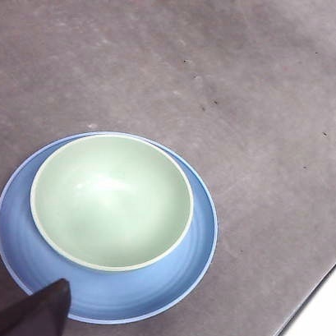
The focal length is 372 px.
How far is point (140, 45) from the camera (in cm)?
52.5
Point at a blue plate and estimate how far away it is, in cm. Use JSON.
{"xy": [196, 247], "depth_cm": 37.5}
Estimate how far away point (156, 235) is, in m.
0.368
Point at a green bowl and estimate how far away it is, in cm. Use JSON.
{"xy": [111, 201], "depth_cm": 38.1}
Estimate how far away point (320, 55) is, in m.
0.648
